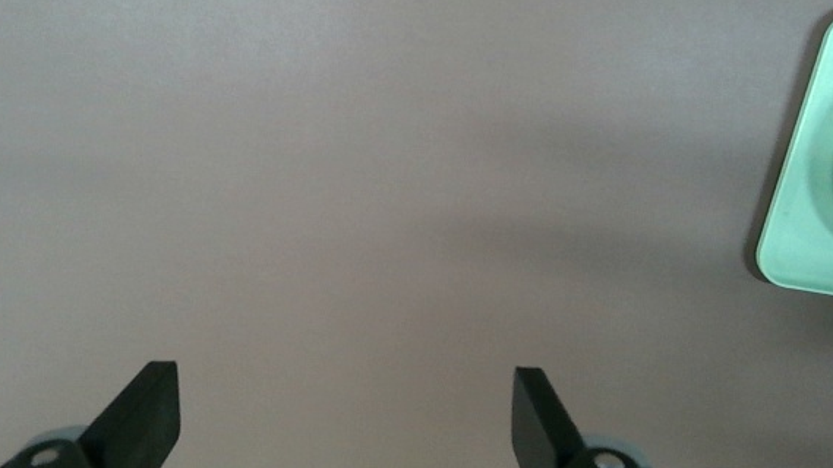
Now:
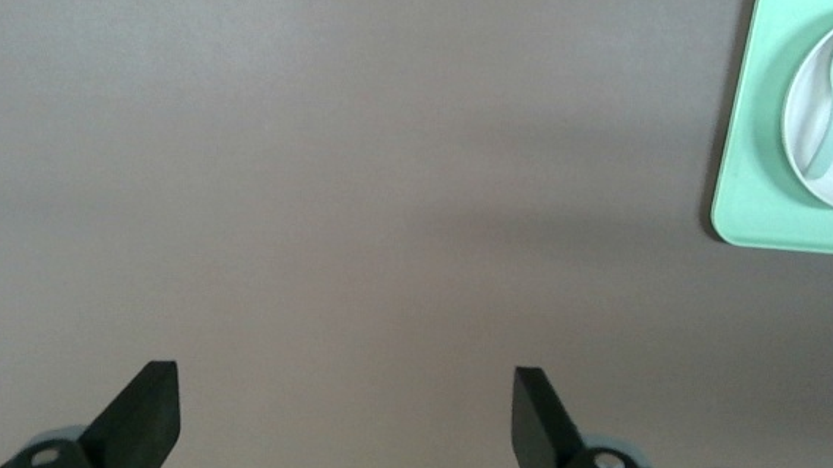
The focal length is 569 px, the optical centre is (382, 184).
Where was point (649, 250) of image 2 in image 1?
[688, 284]
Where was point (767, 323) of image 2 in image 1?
[806, 369]
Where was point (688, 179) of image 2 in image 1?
[736, 213]
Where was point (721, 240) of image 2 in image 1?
[764, 279]
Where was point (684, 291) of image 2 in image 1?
[721, 328]
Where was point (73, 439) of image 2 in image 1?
on the gripper
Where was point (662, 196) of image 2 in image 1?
[707, 229]
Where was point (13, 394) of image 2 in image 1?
[33, 375]
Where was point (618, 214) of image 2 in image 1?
[659, 244]
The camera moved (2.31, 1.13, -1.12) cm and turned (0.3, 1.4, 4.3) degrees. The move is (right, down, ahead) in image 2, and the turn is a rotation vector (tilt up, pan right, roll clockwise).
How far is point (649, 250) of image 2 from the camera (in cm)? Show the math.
Same point in image 1: (688, 284)
Lens distortion: small
Corrected for the turn = (688, 284) rotated by (-0.3, -1.4, -4.3) degrees = (677, 263)
Shift in x = 677 - 649 = 28 px
Pixels from centre = 677 - 382 = 295 px
Depth = (focal length · move right - pixels from centre · move ahead) / shift = (569 · 2.31 - 295 · (-1.12)) / 28 = (1314.39 - (-330.4)) / 28 = 1644.79 / 28 = 58.7 cm
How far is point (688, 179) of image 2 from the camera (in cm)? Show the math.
Same point in image 1: (736, 213)
Lens distortion: small
Corrected for the turn = (736, 213) rotated by (-0.3, -1.4, -4.3) degrees = (718, 190)
Shift in x = 718 - 688 = 30 px
Pixels from centre = 718 - 382 = 336 px
Depth = (focal length · move right - pixels from centre · move ahead) / shift = (569 · 2.31 - 336 · (-1.12)) / 30 = (1314.39 - (-376.32)) / 30 = 1690.71 / 30 = 56.4 cm
